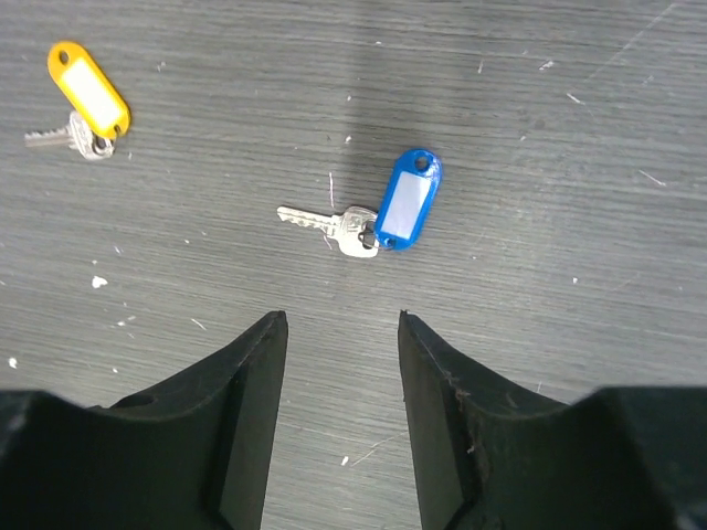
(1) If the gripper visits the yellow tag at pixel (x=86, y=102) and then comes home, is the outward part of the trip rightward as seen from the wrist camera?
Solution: no
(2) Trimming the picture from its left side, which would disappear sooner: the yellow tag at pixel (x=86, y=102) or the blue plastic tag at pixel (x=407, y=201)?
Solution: the yellow tag
